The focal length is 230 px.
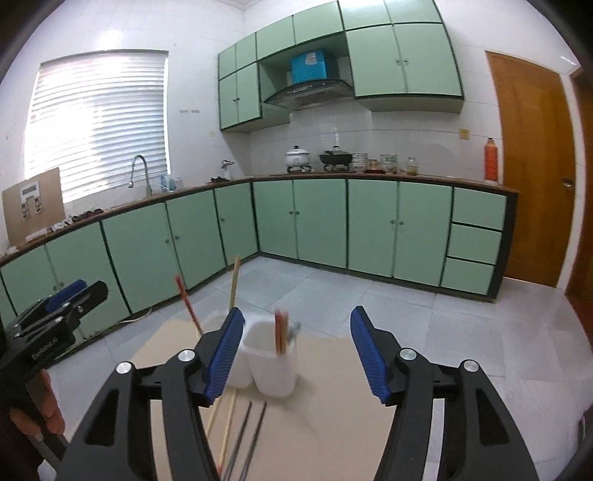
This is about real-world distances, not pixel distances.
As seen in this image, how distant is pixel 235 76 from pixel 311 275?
2.183 m

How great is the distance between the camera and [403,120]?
61.55 inches

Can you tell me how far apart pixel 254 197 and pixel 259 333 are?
74.69 inches

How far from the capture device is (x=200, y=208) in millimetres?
1633

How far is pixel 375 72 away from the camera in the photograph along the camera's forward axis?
115.5 centimetres

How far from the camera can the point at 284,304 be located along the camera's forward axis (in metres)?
1.476

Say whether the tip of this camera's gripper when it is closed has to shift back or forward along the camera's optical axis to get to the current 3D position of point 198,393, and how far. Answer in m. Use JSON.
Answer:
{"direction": "back", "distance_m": 0.068}

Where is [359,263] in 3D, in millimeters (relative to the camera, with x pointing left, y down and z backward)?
(-478, 92, -1689)

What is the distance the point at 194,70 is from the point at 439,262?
9.590ft

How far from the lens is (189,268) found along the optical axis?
160.9 centimetres

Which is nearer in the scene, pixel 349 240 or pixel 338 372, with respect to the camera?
pixel 338 372

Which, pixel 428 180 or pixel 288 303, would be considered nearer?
pixel 428 180

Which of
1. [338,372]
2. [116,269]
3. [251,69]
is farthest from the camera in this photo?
[251,69]

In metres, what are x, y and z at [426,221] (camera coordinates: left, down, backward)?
(-0.830, -0.198, -1.282)

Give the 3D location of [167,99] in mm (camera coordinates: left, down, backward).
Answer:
(1261, -1490, -1586)

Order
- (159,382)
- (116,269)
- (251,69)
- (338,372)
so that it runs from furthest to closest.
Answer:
(251,69) > (116,269) > (338,372) > (159,382)

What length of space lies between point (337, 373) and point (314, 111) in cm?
231.9

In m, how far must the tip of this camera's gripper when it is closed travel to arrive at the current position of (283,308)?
1.351

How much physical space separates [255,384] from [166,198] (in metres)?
1.439

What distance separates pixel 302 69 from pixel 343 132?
0.736 metres

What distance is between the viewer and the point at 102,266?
1.058m

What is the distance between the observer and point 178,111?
5.657 ft

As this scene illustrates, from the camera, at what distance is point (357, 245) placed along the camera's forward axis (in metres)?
1.651

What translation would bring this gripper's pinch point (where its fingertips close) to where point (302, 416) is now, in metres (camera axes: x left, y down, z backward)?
(-0.009, 0.218, -0.157)

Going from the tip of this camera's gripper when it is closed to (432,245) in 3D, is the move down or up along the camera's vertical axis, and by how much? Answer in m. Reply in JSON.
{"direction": "up", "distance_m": 0.081}

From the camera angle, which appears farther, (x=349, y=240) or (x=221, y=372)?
(x=349, y=240)

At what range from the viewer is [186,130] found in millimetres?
1870
